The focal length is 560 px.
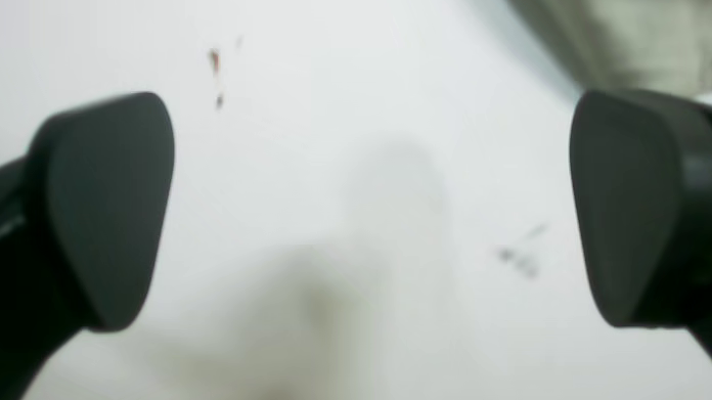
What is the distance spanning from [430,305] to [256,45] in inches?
4.77

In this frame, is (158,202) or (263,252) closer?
(158,202)

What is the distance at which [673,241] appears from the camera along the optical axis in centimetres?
6.8

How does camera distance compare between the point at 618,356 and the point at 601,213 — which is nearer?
the point at 601,213

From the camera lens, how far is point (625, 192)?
7.9 centimetres

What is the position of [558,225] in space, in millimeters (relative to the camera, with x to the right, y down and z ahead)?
(70, 9, 190)

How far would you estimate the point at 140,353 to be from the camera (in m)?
0.210

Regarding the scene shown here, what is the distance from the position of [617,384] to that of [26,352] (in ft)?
0.552

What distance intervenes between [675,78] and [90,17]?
0.231m

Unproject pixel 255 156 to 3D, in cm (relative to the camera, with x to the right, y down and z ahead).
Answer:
(-3.8, -1.7, 21.4)

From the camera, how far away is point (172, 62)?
8.94 inches

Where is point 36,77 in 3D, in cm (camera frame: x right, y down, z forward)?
(-13.4, -5.2, 23.7)

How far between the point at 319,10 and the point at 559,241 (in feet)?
0.416

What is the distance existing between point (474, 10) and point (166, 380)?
0.580ft

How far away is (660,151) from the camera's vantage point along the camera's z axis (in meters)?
0.070

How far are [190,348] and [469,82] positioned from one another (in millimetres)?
140

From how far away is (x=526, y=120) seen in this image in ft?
0.646

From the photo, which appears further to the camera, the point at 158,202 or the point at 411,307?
the point at 411,307

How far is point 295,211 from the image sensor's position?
0.681ft

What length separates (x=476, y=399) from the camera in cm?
18.6

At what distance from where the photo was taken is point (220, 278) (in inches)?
8.21
